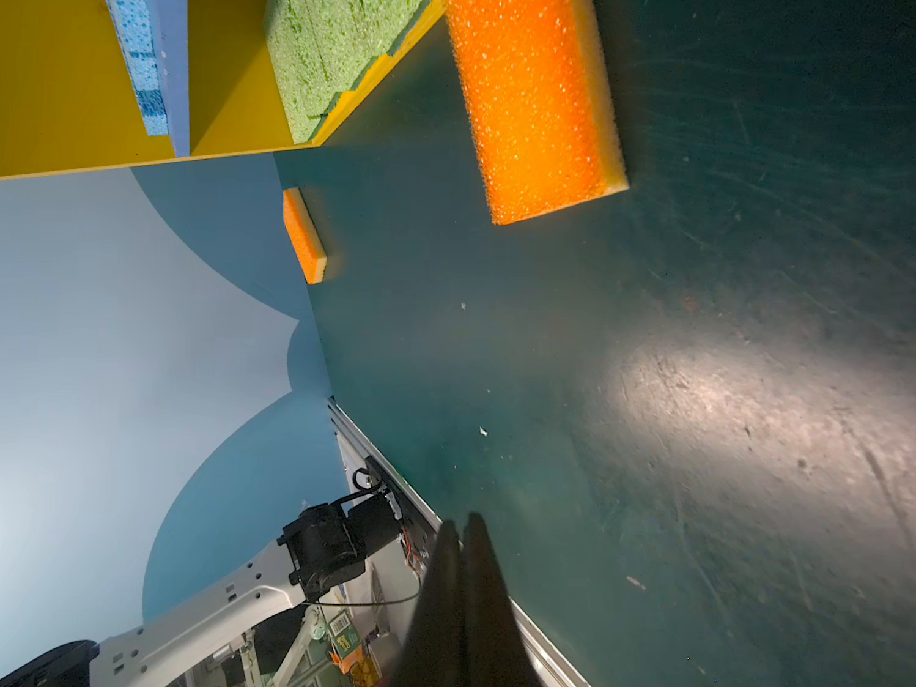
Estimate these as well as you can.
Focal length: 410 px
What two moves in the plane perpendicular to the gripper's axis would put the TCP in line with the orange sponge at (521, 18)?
Right by 3.0 cm / up by 10.9 cm
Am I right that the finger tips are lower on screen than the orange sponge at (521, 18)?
Yes
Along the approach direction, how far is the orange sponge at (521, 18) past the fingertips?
14.2 cm
